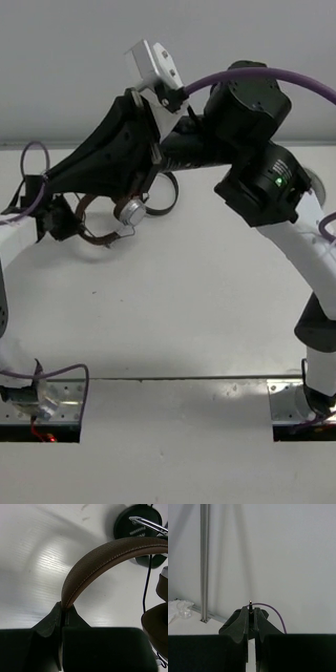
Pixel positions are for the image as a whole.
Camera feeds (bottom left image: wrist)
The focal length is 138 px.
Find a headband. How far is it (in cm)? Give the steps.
Pixel: (98, 560)
Opposite edges: (62, 589), (156, 537)
Size in pixels = √((156 - 62)² + (589 - 537)²) = 107 px
True size ≈ 8.5 cm
Depth = focal length · true size / size in pixels = 138 · 8.5 / 107 = 11.0 cm
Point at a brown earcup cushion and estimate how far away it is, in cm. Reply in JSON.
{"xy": [165, 626], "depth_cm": 14.9}
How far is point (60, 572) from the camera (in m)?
0.216
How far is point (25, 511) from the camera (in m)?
0.170
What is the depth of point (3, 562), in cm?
17.6
